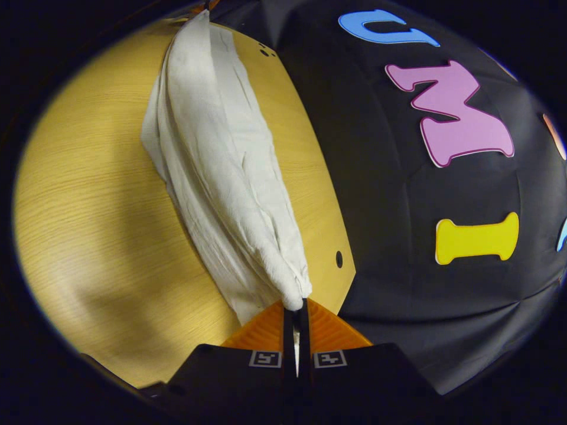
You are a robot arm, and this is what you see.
[request] Verify: the point at column 400, row 263 has smaller depth from the camera than the point at column 191, row 300. Return a boolean.
[reply] False
[request] Verify: the point at column 202, row 261 has smaller depth from the camera than the point at column 415, row 287. Return a boolean.
[reply] True
[request] Verify: the point at column 328, row 95 has smaller depth from the camera than the point at column 238, row 336. Return a boolean.
[reply] False
[request] Estimate the distance from the camera to the point at column 331, row 333. (Unit: cm)
[reply] I'd say 8.1 centimetres.
